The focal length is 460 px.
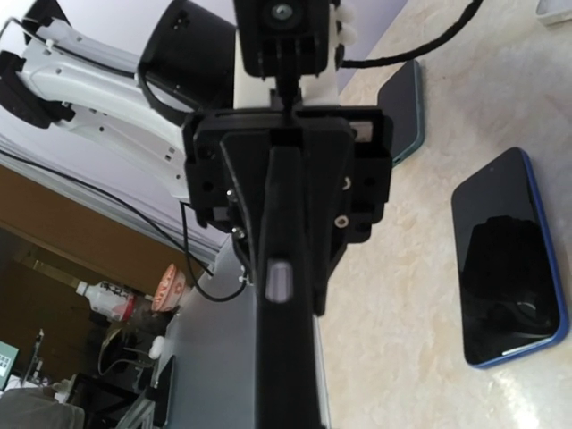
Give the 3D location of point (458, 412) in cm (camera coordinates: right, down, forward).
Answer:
(10.8, 12.0, 25.4)

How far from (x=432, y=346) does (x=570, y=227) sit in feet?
0.401

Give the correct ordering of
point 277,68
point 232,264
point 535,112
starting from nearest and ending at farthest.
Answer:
1. point 277,68
2. point 535,112
3. point 232,264

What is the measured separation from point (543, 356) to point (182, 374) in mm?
666

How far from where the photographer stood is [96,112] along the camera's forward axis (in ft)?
1.502

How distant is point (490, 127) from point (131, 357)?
3312mm

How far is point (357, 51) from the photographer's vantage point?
710mm

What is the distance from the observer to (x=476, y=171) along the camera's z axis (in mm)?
344

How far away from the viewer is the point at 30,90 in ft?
1.229

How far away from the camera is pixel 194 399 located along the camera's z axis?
2.166ft

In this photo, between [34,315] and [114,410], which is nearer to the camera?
[114,410]

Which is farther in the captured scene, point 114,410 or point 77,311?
point 77,311

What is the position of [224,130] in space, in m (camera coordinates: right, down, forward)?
(-0.025, -0.037, 0.195)

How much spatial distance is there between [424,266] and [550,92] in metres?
0.165

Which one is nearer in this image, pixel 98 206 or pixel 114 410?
pixel 98 206

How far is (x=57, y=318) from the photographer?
5.141m

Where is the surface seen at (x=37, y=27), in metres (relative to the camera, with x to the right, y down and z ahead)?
(-0.217, -0.166, 0.358)

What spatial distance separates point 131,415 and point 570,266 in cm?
89.2

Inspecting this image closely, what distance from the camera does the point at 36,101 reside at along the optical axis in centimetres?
39.5

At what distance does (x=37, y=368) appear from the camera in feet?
10.403

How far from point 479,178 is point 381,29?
46.5 centimetres

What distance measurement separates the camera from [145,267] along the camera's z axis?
1.767m

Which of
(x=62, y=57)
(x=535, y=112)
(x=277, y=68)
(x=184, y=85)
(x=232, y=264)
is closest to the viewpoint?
(x=277, y=68)
